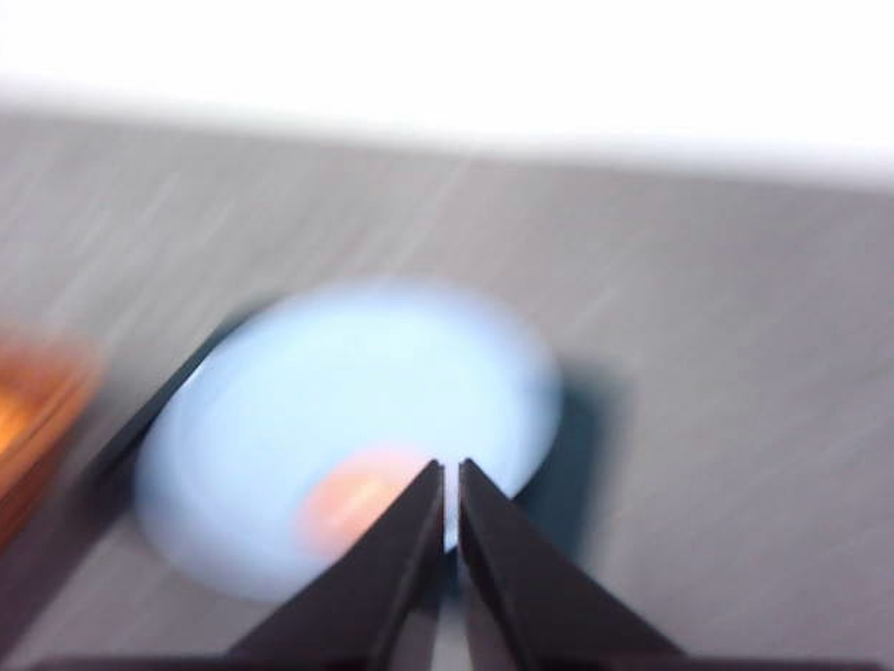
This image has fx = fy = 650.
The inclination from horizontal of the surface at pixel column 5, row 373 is 67 degrees.
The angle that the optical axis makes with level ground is 40 degrees.
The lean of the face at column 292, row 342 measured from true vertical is 53 degrees.
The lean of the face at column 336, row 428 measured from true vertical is 86 degrees.
